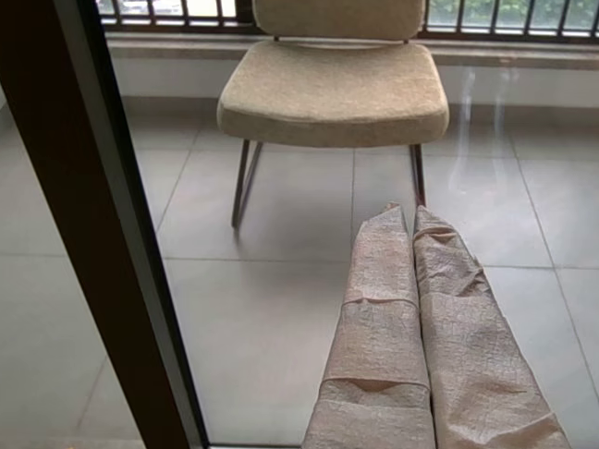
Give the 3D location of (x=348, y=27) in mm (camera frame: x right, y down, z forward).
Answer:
(141, -548, 1727)

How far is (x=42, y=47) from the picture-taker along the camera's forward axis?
0.61 meters

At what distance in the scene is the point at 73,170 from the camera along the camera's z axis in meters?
0.70

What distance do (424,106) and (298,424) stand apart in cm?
81.1

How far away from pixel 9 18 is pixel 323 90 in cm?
102.0

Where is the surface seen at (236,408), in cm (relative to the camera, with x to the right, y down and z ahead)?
(-12.8, 38.3, 123.5)

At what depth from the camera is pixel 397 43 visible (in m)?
1.74

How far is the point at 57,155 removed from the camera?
2.259 feet

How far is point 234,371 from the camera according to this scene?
51.40 inches

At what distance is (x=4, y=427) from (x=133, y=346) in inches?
22.83

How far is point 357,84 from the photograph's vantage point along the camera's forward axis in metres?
1.57

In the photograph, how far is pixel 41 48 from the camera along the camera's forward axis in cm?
60.9

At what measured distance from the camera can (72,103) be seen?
64.4 centimetres

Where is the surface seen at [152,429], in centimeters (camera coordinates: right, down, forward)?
(-24.4, 34.6, 101.7)

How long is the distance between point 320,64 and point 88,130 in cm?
111.1

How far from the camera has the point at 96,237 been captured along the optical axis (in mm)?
759

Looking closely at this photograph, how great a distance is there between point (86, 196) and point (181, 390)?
1.356ft

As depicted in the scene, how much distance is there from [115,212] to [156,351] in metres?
0.25
